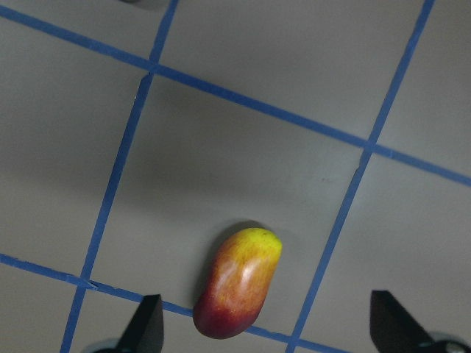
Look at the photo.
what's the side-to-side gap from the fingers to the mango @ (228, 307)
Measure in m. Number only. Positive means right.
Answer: -0.022
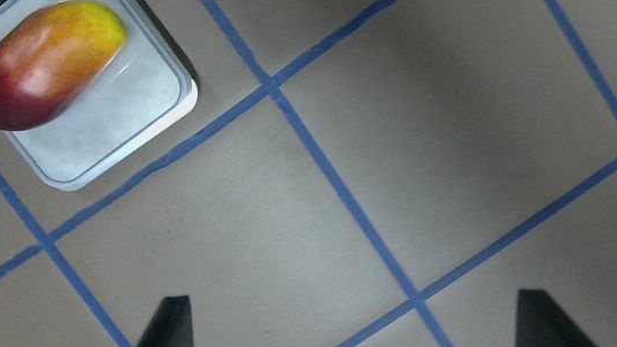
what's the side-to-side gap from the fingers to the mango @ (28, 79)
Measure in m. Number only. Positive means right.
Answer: -0.208
